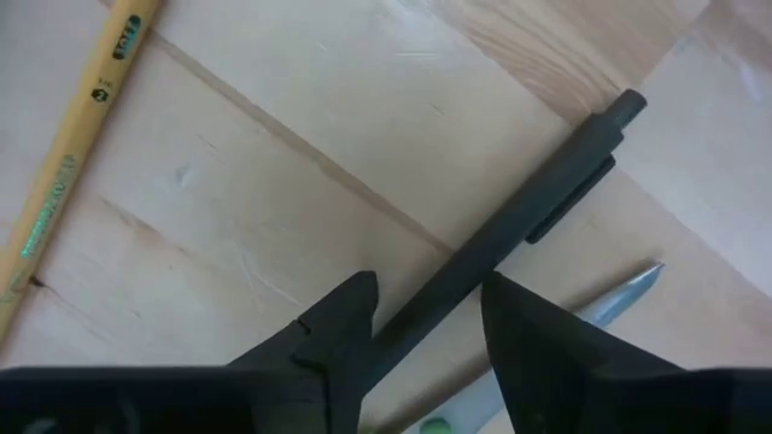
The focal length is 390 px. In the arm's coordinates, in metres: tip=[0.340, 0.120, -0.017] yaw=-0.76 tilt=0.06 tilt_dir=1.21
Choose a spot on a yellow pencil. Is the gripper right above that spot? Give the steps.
Yellow pencil: at (50, 186)
Where the gripper would land: (423, 285)
Gap right in the image ≈ -0.098 m
Gap up in the image ≈ 0.029 m
Image right, in the arm's axes = (cos(yaw), sin(yaw)) = (cos(-0.76), sin(-0.76)) = (0.725, -0.689)
Image up, in the arm's axes = (-sin(yaw), cos(yaw)) = (0.689, 0.725)
Move = gap right · image right + gap up · image up = -0.098 · (0.725, -0.689) + 0.029 · (0.689, 0.725) = (-0.051, 0.089) m
Target = tip + move = (0.340, 0.120) + (-0.051, 0.089) = (0.289, 0.209) m
Distance to move = √((-0.051)² + 0.089²) = 0.103 m
Lined up (within 0.02 m)? 0.103 ≥ 0.02, so no
